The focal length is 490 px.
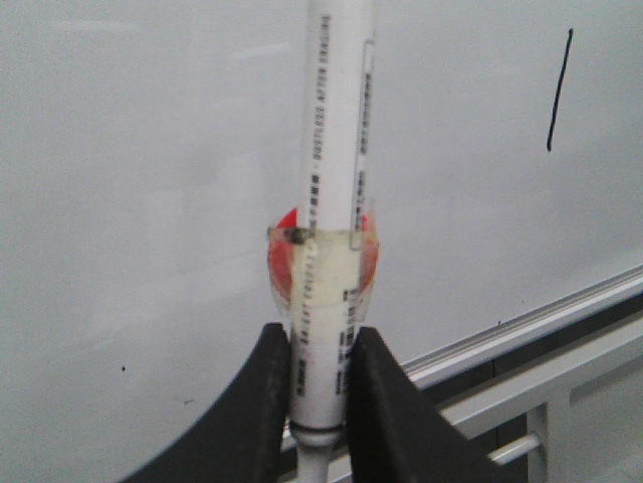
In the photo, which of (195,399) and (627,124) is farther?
(627,124)

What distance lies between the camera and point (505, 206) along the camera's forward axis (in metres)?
0.278

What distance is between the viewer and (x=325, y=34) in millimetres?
108

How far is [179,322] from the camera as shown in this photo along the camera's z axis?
0.231 m

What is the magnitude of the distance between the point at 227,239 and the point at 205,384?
7.6 cm

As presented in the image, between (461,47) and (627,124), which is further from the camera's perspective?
(627,124)

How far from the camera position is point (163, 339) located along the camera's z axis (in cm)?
23.1

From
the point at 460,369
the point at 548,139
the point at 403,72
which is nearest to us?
the point at 403,72

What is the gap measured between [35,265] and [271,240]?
130mm

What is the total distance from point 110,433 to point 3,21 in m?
0.181

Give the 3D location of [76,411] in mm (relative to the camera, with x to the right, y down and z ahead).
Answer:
(-111, 86, 227)

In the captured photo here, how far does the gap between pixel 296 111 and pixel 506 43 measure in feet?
0.372

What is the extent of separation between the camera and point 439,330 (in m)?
0.288

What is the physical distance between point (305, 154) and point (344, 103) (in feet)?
0.046

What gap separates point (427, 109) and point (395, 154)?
27 millimetres

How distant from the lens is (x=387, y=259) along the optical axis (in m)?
0.261

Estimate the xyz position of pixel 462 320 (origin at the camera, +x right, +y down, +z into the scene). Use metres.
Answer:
(0.082, 0.058, 0.292)

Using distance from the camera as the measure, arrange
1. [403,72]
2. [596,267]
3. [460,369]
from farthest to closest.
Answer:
[596,267]
[460,369]
[403,72]

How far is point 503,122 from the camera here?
0.855 ft

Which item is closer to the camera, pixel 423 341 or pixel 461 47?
pixel 461 47

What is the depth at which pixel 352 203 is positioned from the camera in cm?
11.2

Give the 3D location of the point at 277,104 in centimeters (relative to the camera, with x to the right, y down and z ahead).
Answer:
(-1.9, -5.1, 21.7)

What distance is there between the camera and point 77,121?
0.192m
